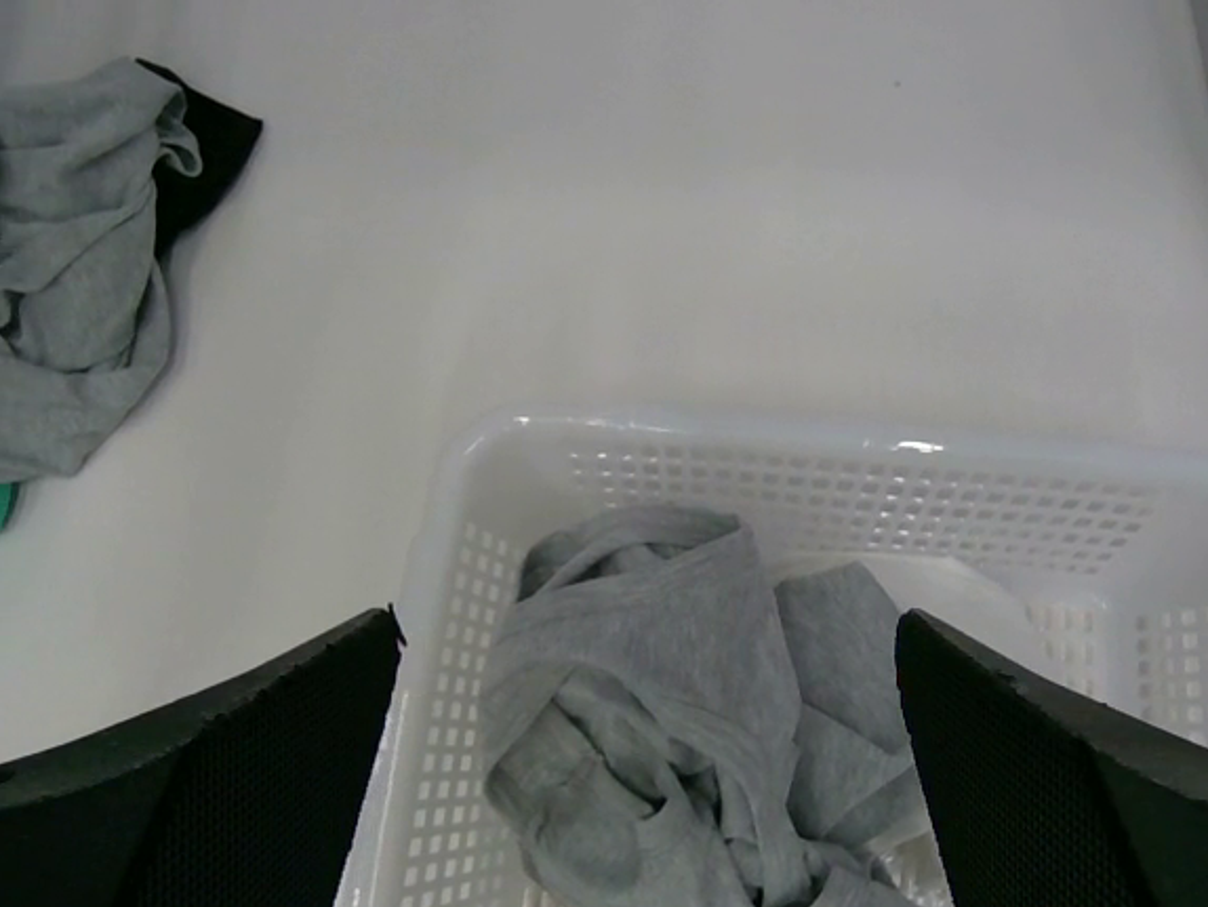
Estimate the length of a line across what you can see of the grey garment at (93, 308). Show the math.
Actual size ≈ 20.3 cm
Edges: (93, 74), (93, 449)
Apparent size = 449 - 74 = 375 px
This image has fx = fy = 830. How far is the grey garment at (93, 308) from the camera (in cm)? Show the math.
Depth = focal length * actual size / apparent size = 830 * 20.3 / 375 = 44.9 cm
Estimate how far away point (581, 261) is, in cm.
47.6
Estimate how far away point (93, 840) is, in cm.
7.0
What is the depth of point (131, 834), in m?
0.07
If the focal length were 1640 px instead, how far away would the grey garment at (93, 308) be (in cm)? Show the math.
Depth = focal length * actual size / apparent size = 1640 * 20.3 / 375 = 88.8 cm
